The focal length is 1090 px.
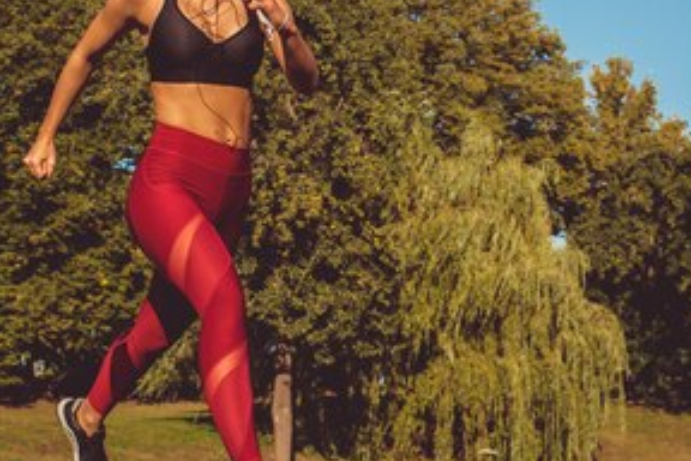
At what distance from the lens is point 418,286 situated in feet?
71.6

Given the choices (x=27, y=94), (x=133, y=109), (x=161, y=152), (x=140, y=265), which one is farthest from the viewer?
(x=27, y=94)

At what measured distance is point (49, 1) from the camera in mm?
34809

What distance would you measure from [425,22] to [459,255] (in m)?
19.6

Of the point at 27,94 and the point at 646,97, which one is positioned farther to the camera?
the point at 646,97

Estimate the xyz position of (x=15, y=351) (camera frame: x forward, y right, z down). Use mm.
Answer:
(33811, -10029, 3684)

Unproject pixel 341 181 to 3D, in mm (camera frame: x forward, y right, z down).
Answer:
(21045, -60, -952)

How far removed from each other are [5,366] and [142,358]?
3084 cm

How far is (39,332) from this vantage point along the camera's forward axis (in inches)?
1307

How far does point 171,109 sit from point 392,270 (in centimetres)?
1714

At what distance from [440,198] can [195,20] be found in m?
18.0

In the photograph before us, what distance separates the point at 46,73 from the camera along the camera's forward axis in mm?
33011

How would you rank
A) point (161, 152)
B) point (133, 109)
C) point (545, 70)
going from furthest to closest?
point (545, 70) > point (133, 109) > point (161, 152)

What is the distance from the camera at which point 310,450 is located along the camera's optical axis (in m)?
23.7

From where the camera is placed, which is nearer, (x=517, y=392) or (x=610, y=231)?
(x=517, y=392)

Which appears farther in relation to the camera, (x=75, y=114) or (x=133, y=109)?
(x=75, y=114)

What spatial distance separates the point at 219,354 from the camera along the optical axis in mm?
4316

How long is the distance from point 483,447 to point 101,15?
1717 cm

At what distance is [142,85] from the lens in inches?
810

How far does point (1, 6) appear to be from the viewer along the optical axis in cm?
3466

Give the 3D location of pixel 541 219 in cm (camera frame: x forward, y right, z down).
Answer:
(2294, 415, -23)

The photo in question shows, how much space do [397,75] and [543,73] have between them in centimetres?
1869

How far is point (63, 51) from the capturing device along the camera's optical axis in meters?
33.2
